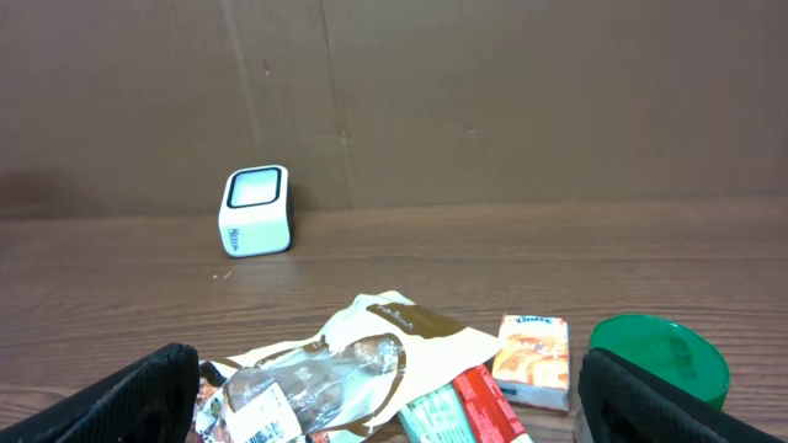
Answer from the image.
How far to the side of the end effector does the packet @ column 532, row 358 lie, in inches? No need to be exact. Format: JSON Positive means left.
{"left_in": -4}
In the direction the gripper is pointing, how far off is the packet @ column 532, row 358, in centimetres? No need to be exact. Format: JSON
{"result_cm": 15}
